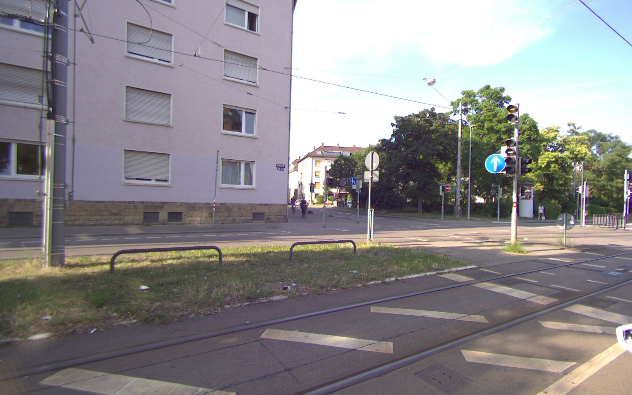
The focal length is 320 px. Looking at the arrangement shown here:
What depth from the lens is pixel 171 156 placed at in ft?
53.6

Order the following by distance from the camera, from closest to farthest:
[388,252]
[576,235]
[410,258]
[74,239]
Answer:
[410,258] → [388,252] → [74,239] → [576,235]

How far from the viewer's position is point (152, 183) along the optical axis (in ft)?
52.2

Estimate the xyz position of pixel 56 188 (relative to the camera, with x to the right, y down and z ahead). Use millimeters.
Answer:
(-5176, -223, 6404)

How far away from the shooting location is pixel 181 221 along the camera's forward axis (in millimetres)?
16622

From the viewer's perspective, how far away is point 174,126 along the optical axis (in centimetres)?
1640

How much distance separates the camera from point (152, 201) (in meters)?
15.9

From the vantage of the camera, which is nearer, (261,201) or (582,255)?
(582,255)

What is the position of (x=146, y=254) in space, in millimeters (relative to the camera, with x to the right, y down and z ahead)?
(-4031, 1236, 7620)

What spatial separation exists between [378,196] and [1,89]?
121 feet

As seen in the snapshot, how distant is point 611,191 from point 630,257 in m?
58.1

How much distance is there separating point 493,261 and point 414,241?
3376 millimetres

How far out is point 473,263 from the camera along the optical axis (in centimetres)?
763

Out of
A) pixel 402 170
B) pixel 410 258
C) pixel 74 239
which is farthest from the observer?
pixel 402 170

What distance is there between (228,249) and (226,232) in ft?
18.1

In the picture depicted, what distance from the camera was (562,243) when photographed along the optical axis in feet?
37.8

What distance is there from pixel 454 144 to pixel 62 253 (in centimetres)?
3622

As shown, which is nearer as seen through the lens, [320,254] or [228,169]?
[320,254]

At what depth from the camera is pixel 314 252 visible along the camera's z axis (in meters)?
7.91

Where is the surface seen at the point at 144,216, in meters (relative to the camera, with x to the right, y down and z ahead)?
(-8.52, 0.78, 15.85)

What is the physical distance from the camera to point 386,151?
36.7 m

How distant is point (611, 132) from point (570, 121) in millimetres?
18190

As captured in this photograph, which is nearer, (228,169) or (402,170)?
(228,169)
